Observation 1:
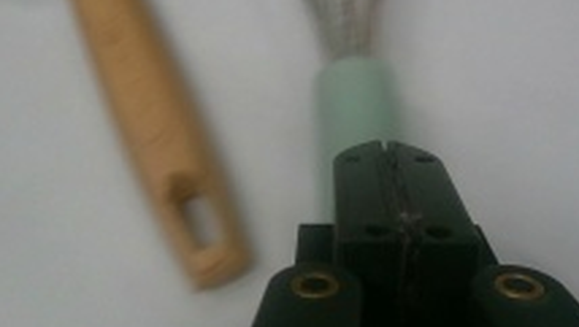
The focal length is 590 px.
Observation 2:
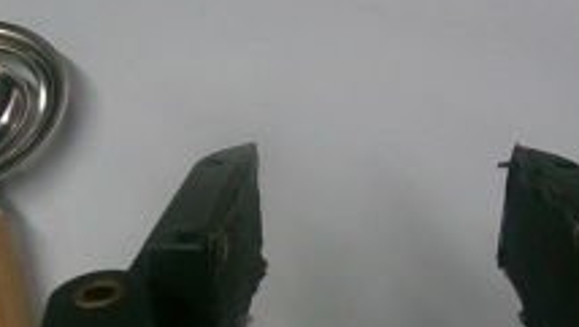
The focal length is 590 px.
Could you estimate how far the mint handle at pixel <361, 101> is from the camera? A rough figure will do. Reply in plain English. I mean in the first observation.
Its depth is about 156 millimeters.

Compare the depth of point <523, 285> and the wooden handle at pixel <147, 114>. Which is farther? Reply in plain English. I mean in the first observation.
The wooden handle at pixel <147, 114>, I'd say.

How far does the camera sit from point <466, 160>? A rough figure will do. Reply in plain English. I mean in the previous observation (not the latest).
Approximately 163 millimeters.

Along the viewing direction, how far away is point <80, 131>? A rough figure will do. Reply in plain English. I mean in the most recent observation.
That's 203 millimeters.

